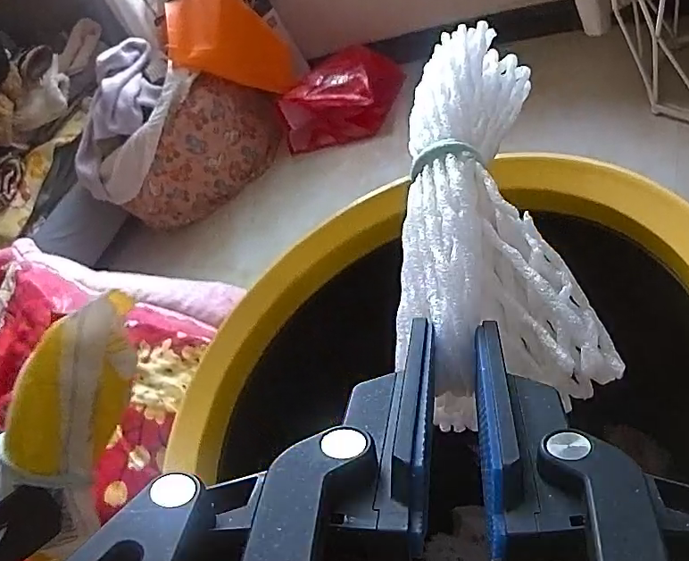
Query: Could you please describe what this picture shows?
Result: A dark gripper holds a bundled white foam net over a round bin with a yellow rim, with colourful fabrics and bags on the floor nearby.
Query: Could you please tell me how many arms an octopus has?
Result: Eight arms
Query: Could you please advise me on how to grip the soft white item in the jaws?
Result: Hold it gently but firmly, since it is soft and squashes easily.
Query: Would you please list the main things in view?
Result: Gripper, white foam net, yellow-rimmed bin, floral fabrics, red and orange plastic bags
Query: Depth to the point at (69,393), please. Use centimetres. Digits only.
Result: 14.3
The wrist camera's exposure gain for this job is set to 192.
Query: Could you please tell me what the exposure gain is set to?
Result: 192
